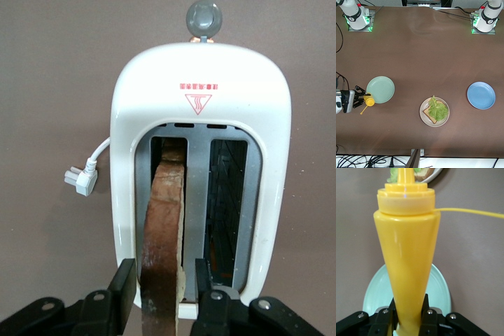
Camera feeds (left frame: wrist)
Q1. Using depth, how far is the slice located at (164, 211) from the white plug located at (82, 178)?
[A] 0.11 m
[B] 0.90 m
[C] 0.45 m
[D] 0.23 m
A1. [D]

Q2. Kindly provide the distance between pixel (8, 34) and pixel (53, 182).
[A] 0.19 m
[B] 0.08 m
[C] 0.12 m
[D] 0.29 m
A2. [A]

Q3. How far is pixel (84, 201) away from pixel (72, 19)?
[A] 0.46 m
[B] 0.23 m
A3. [B]

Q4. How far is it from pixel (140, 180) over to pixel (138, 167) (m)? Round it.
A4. 0.01 m

